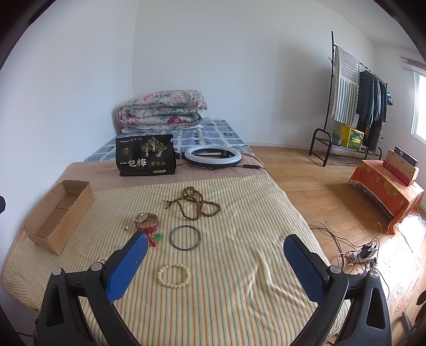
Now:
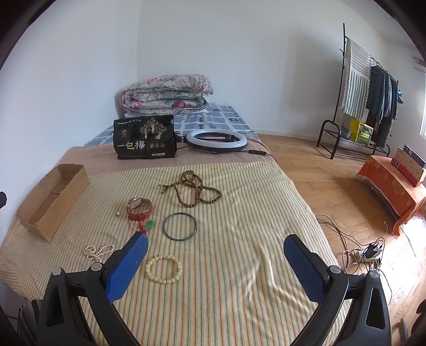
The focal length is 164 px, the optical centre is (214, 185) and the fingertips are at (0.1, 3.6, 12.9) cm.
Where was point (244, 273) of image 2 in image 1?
[244, 275]
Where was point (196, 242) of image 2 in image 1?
[201, 250]
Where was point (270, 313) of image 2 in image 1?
[270, 308]
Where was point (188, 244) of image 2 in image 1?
[194, 253]
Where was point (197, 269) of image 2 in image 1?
[204, 274]
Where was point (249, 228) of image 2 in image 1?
[246, 236]
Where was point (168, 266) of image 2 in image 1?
[178, 272]
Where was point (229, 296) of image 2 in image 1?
[233, 295]
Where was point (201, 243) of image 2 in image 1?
[206, 252]
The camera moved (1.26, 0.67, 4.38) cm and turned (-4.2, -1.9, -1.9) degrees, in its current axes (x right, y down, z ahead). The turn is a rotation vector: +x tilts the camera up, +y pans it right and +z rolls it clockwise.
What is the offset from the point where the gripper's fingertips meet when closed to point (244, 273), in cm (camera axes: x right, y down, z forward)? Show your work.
Same point in image 1: (244, 275)
Lens distortion: too large to triangulate
Estimated depth ≈ 24.5 cm
Right of the camera ≈ 5.0 cm
Down from the camera ≈ 14.9 cm
From the fingertips = (right, down, depth) - fingertips = (5.0, 14.9, 24.5) - (0.1, 3.6, 12.9) = (4.9, 11.3, 11.6) cm
Would closing now pinch that exact spot? no
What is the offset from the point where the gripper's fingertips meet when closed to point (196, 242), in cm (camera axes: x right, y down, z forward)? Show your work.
Same point in image 1: (201, 250)
Lens distortion: small
Without the rotation = (201, 250) rotated by (4.2, 1.9, 1.9) degrees = (205, 236)
Parallax in x = 205 - 196 = 9 px, too small to triangulate
Estimated depth ≈ 29.6 cm
Right of the camera ≈ -3.3 cm
Down from the camera ≈ 10.8 cm
From the fingertips = (right, down, depth) - fingertips = (-3.3, 10.8, 29.6) - (0.1, 3.6, 12.9) = (-3.4, 7.2, 16.7) cm
Would closing now pinch that exact spot? no
